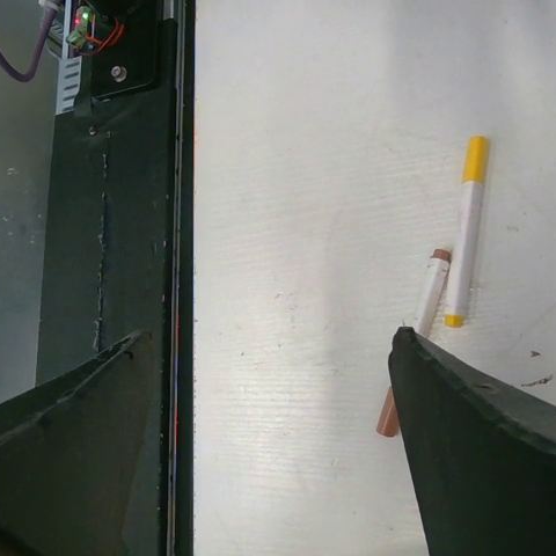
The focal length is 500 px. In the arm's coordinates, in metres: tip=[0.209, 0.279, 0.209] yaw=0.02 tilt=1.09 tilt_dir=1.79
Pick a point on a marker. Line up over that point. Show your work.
Marker: pixel (475, 167)
Where the gripper would land: (381, 358)
Offset right in the picture ≈ 0.066 m
Offset up in the picture ≈ 0.118 m
Picture right, in the arm's axes = (cos(yaw), sin(yaw)) = (cos(0.02), sin(0.02)) = (1.000, 0.020)
Picture up, in the arm's axes = (-sin(yaw), cos(yaw)) = (-0.020, 1.000)
Move = offset right · picture right + offset up · picture up = 0.066 · (1.000, 0.020) + 0.118 · (-0.020, 1.000) = (0.064, 0.119) m
New position = tip + move = (0.209, 0.279) + (0.064, 0.119) = (0.273, 0.398) m
Distance to move = √(0.064² + 0.119²) = 0.135 m
Lined up before the move (within 0.02 m)? 0.135 ≥ 0.02, so no
